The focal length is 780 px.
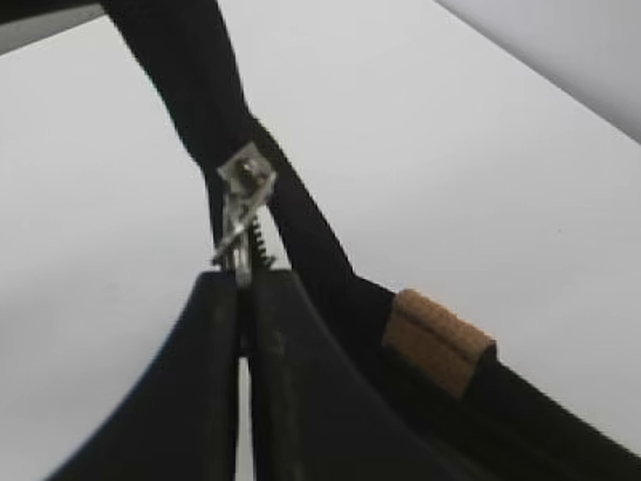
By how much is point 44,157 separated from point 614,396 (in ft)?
1.228

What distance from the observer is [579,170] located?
0.475m

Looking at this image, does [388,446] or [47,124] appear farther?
[47,124]

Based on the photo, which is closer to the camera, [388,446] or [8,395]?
[388,446]

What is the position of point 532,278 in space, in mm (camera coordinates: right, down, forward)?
(111, 19, 429)

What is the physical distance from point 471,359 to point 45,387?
282mm

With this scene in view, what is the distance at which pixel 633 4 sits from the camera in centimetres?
46.6

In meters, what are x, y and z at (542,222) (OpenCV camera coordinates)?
(0.123, -0.011, 0.453)

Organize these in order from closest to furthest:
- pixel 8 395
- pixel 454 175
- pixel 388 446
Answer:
pixel 388 446 < pixel 8 395 < pixel 454 175

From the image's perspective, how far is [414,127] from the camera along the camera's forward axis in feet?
1.676

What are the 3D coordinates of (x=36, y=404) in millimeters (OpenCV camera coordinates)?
(-147, 85, 405)

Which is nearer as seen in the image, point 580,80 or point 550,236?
point 550,236

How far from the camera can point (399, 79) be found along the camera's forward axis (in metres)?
0.543

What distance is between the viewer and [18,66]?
58.9 centimetres

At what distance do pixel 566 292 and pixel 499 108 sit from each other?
146 mm

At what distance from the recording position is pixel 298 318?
10.2 centimetres

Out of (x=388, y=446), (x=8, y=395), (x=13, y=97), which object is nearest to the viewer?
(x=388, y=446)

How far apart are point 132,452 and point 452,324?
0.458 feet

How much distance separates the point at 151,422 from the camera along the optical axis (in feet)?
0.261

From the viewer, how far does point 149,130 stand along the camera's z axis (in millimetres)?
530

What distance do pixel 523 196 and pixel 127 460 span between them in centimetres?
41.8

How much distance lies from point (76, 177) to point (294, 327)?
17.37 inches

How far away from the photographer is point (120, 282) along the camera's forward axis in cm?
45.0
